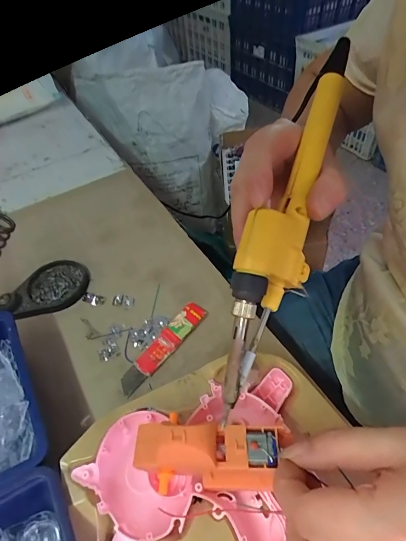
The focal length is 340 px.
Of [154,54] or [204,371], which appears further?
[154,54]

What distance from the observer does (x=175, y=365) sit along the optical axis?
316mm

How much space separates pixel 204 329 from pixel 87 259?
0.559 feet

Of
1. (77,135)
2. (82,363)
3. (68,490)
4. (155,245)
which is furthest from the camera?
(77,135)

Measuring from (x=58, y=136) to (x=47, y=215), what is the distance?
0.162 meters

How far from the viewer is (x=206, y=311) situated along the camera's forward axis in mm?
339

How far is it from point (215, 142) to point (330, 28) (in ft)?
2.718

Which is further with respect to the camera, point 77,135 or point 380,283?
point 77,135

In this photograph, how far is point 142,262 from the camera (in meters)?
0.398

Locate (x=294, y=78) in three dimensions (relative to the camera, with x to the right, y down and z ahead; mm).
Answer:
(389, -816, 1439)

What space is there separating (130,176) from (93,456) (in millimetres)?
374

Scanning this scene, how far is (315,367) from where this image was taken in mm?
395

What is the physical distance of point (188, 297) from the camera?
1.179ft

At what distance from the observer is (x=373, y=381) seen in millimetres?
323

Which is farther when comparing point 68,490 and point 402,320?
point 402,320

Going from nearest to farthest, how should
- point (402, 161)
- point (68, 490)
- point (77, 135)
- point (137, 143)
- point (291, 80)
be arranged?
1. point (68, 490)
2. point (402, 161)
3. point (77, 135)
4. point (137, 143)
5. point (291, 80)

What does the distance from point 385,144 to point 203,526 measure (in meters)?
0.286

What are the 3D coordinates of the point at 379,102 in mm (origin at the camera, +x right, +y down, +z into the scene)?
(138, -132, 267)

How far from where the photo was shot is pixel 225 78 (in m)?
0.797

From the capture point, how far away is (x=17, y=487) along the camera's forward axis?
20.9cm

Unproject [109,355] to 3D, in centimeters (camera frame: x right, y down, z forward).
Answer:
(-8.9, 8.1, 32.5)

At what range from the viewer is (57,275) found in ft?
1.274

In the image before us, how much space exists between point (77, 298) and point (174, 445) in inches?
9.12
